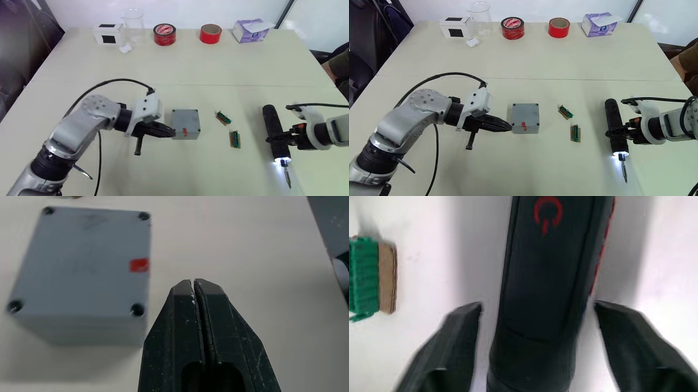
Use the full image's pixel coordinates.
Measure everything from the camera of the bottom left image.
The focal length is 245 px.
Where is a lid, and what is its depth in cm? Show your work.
Pixel: (86, 260)
Edge pixels: (23, 260), (149, 265)
Size in pixels = √((149 - 23)² + (265 - 260)²) = 126 px
Real size ≈ 6.9 cm
Depth = focal length · real size / size in pixels = 245 · 6.9 / 126 = 13.4 cm
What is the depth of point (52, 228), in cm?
14.7
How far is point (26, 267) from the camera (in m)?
0.131
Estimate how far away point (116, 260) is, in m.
0.141
